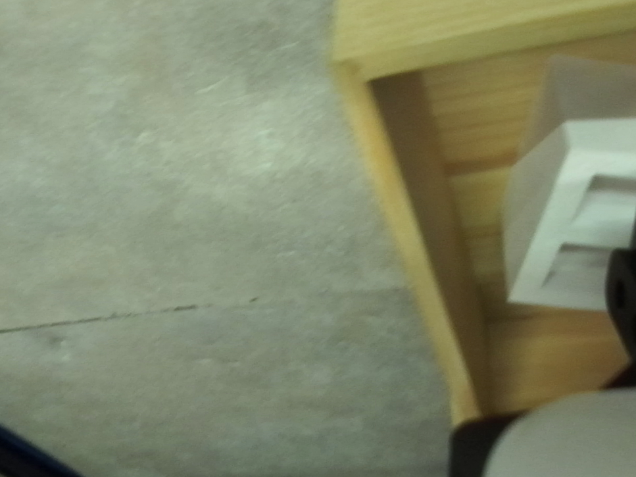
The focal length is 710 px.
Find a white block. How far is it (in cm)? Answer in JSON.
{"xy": [602, 168], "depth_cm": 17.5}
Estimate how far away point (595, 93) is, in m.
0.188
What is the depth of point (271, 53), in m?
0.209
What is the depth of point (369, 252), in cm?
28.6
